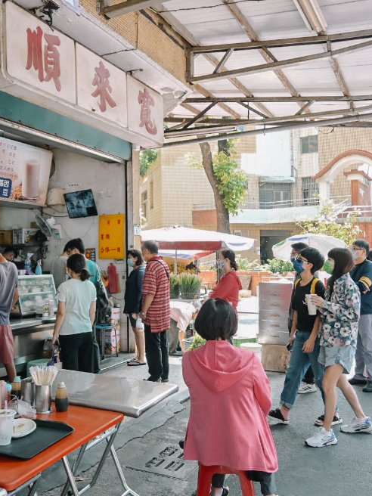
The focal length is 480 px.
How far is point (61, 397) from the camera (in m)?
2.977
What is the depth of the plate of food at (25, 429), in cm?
256.2
